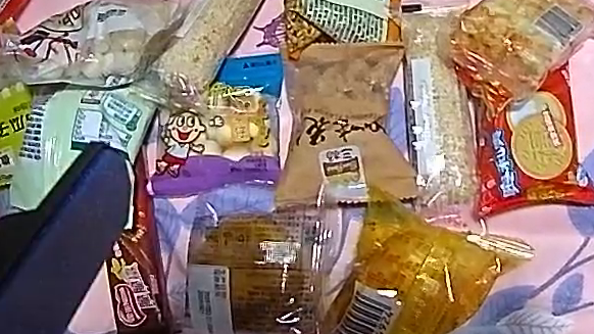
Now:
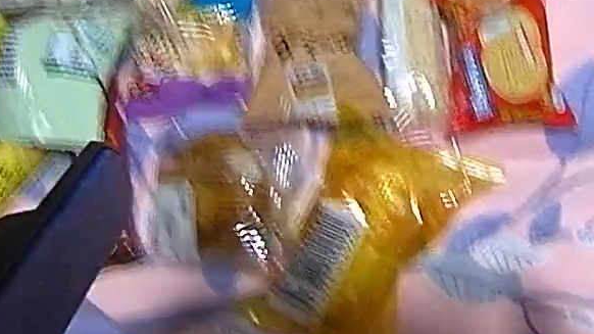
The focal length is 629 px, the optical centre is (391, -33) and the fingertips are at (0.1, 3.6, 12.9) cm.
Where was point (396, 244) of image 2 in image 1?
[428, 323]
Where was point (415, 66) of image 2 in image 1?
[444, 147]
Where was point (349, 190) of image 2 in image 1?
[382, 273]
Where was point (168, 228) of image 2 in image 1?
[202, 306]
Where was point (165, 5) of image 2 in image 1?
[193, 83]
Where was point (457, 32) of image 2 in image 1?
[485, 112]
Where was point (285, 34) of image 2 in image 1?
[316, 116]
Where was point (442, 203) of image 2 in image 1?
[472, 282]
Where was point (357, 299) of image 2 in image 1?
out of view
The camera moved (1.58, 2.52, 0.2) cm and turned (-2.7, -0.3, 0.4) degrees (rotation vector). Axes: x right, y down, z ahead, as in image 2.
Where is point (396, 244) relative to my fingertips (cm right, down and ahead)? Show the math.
Match in image 1: (428, 323)
Lens distortion: too large to triangulate
Depth by eye ~ 22.6 cm
Right of the camera ~ 0.2 cm
Down from the camera ~ 10.7 cm
From the fingertips = (right, down, depth) - fingertips = (0.2, 10.7, 22.6) - (0.1, 3.6, 12.9) = (0.1, 7.1, 9.7) cm
Is that point where the fingertips would close? no
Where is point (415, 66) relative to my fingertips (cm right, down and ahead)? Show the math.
Match in image 1: (444, 147)
Lens distortion: too large to triangulate
Depth by eye ~ 28.6 cm
Right of the camera = (x - centre x) * depth / focal length = (415 - 391) * 28.6 / 629 = 1.1 cm
Down from the camera = (y - centre y) * depth / focal length = (66 - (-33)) * 28.6 / 629 = 4.5 cm
From the fingertips = (right, down, depth) - fingertips = (1.1, 4.5, 28.6) - (0.1, 3.6, 12.9) = (1.0, 0.9, 15.7) cm
Is that point where the fingertips would close? no
